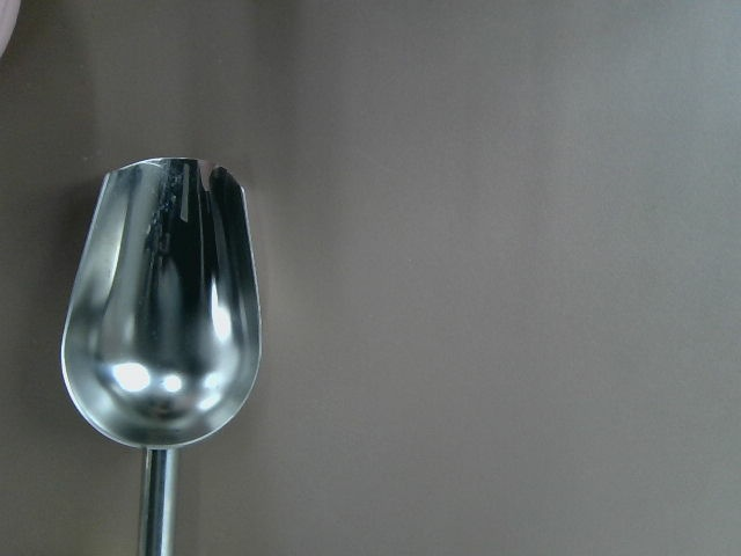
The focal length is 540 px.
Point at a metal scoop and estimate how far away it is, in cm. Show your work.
Location: (160, 344)
Opposite edges: (64, 336), (255, 374)
Size in the image = sqrt((255 - 64)^2 + (374 - 336)^2) = 195 px
Physical size: about 9.5 cm
Depth = focal length * physical size / size in the image = 540 * 9.5 / 195 = 26.3 cm
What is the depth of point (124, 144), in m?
0.29
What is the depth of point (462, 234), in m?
0.31
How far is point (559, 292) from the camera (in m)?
0.32
